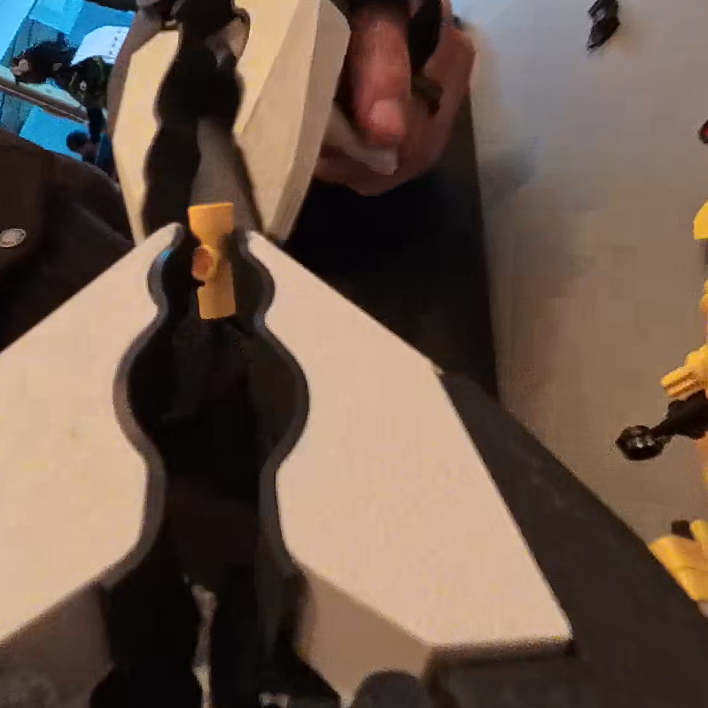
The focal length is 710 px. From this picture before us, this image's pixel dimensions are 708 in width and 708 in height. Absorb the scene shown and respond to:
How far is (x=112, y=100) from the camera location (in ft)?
0.71

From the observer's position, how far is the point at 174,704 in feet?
0.87

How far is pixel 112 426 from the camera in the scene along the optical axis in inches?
3.27

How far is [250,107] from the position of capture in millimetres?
159

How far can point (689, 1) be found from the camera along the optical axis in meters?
0.26
